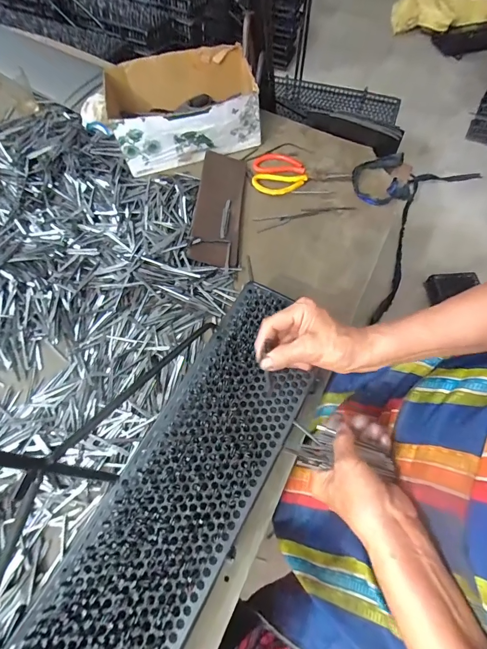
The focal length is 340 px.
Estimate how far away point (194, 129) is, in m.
0.660
